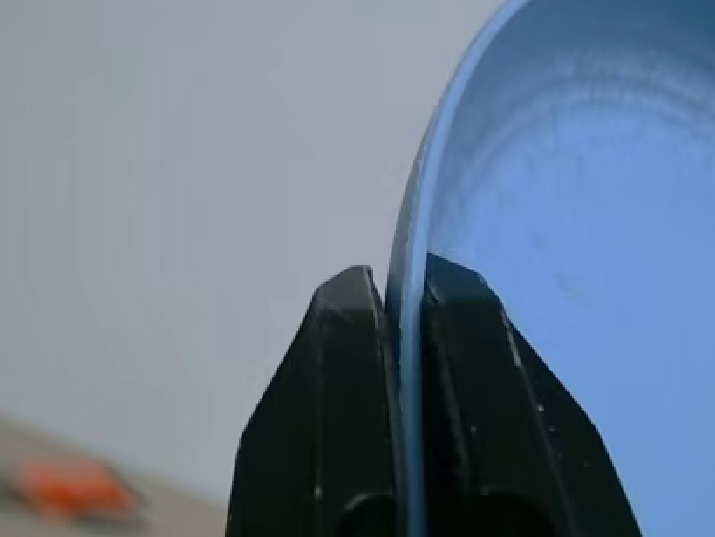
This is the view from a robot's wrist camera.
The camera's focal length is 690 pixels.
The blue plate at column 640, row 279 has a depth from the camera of 15 centimeters.
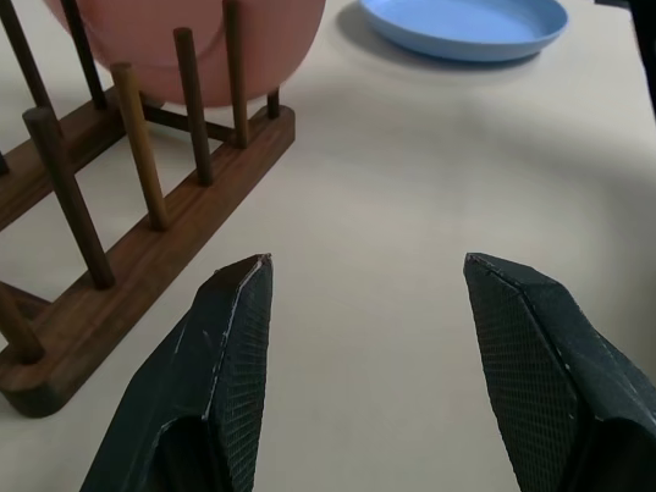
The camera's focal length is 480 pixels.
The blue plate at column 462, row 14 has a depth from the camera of 48 centimeters.
